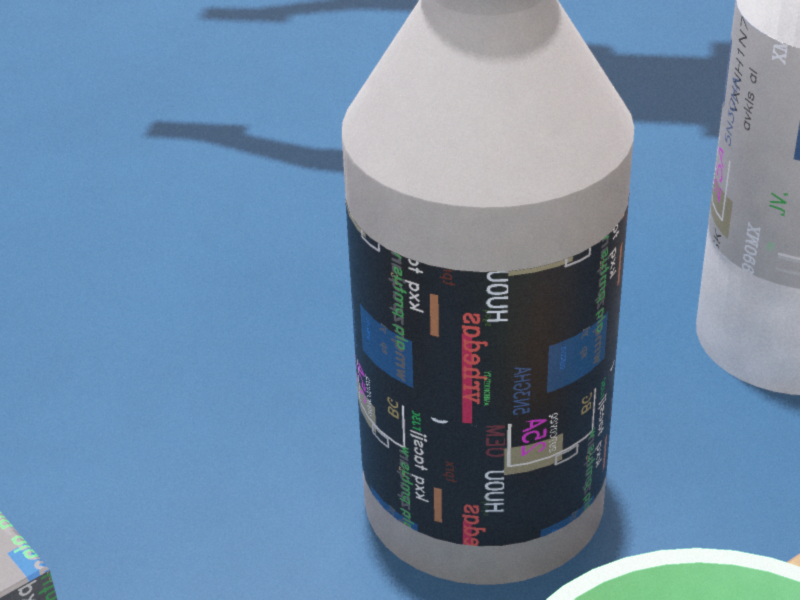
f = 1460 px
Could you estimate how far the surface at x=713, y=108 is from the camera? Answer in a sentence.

Judging by eye, the surface at x=713, y=108 is 22.7 inches from the camera.

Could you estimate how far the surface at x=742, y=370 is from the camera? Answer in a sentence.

Judging by eye, the surface at x=742, y=370 is 17.6 inches from the camera.

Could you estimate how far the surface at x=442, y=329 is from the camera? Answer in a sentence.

Judging by eye, the surface at x=442, y=329 is 13.2 inches from the camera.

